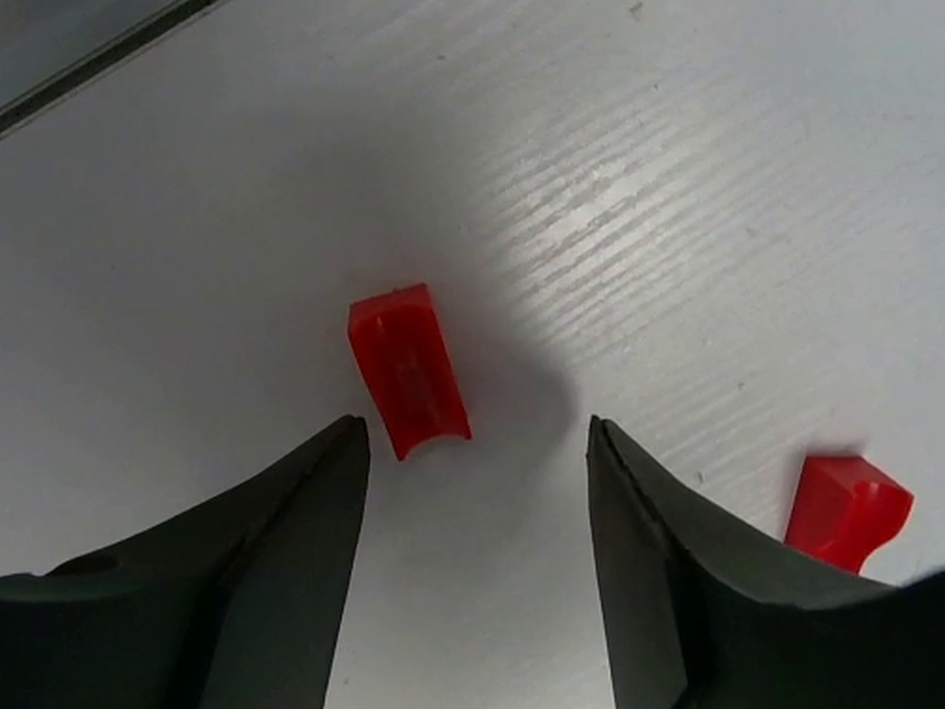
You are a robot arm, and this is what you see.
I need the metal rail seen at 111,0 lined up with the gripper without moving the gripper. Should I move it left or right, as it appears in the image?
right

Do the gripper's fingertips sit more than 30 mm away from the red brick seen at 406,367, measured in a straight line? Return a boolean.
false

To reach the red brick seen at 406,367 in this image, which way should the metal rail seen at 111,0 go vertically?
down

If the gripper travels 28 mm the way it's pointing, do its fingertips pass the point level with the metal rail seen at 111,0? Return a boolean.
false

